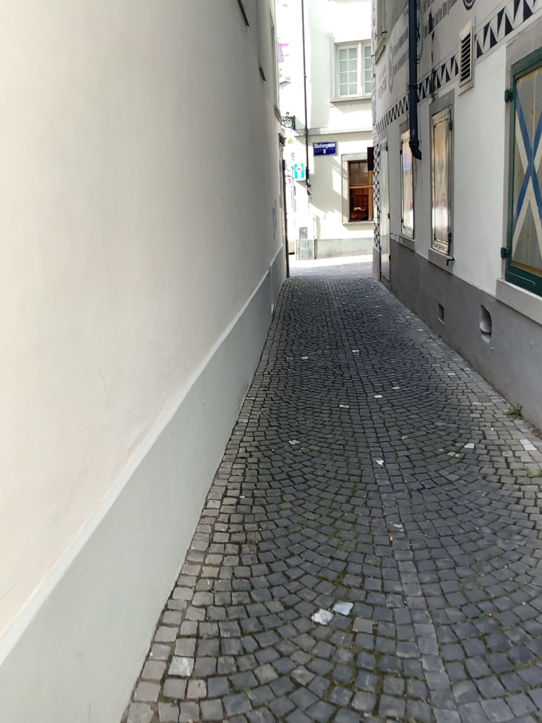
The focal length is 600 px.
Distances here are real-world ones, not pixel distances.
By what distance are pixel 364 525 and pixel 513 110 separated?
3.14 m

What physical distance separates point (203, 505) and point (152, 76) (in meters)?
2.10

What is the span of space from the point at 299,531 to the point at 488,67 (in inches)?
147

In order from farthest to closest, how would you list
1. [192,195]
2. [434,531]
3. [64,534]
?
1. [192,195]
2. [434,531]
3. [64,534]

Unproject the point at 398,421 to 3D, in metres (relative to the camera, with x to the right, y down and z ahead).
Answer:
(0.95, 0.50, 4.43)

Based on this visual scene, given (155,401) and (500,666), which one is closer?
(500,666)

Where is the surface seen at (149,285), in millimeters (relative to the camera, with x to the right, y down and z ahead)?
(-497, -282, 2475)

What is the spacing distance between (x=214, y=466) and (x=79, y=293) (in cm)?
206

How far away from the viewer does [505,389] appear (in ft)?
15.3

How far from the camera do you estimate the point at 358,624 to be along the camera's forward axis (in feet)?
7.62

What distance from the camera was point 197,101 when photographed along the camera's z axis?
11.5ft

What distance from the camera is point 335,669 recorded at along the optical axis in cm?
210

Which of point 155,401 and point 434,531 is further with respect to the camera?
point 434,531

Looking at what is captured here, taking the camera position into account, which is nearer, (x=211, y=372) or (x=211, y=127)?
(x=211, y=372)

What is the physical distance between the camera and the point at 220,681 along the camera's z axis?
6.69 ft

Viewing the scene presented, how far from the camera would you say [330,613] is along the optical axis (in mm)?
2391

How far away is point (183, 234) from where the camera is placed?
3.08 metres

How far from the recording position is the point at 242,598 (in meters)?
2.46

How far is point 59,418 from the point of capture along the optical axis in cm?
157

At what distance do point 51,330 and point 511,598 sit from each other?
2042 millimetres

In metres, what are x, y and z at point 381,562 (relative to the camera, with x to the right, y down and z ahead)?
(0.51, 0.95, 2.72)

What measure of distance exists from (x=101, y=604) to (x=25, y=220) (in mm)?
1114

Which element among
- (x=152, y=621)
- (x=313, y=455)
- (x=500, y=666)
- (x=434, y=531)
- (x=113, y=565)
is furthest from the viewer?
(x=313, y=455)
